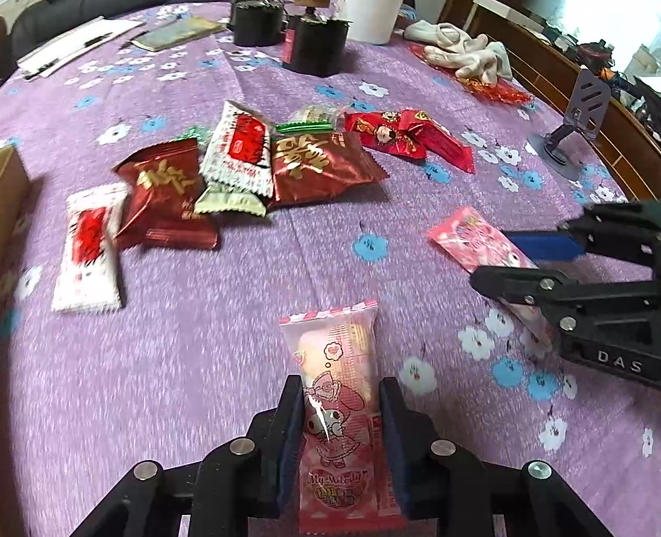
Quick one: depth of the pink cartoon-rabbit plastic snack packet at [337, 427]? A rough figure will do.

about 10 cm

Quick one: depth of the surface at [406, 72]? A rough figure will do.

about 29 cm

Quick one: depth of the surface at [484, 421]? A rough figure will do.

about 13 cm

Quick one: depth of the surface at [404, 119]? A rough figure will do.

about 23 cm

